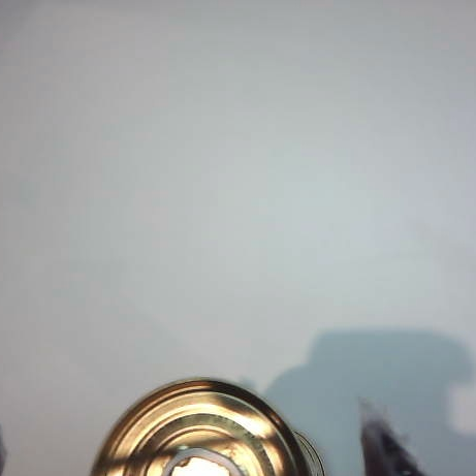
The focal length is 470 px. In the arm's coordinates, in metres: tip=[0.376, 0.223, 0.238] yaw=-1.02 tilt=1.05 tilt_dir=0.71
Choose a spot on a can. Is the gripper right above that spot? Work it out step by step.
Can: pixel (200, 436)
Going straight down, the gripper lands at: (217, 441)
Error right in the image ≈ -0.004 m
Error up in the image ≈ 0.001 m
Image right, in the arm's axes = (cos(yaw), sin(yaw)) = (cos(-1.02), sin(-1.02)) = (0.523, -0.852)
Image up, in the arm's axes = (-sin(yaw), cos(yaw)) = (0.852, 0.523)
Move = error right × image right + error up × image up = -0.004 × (0.523, -0.852) + 0.001 × (0.852, 0.523) = (-0.001, 0.004) m
New position = tip + move = (0.376, 0.223) + (-0.001, 0.004) = (0.375, 0.227) m
Length of the move = √((-0.001)² + 0.004²) = 0.004 m
Lined up (within 0.02 m)? 0.004 < 0.02, so yes
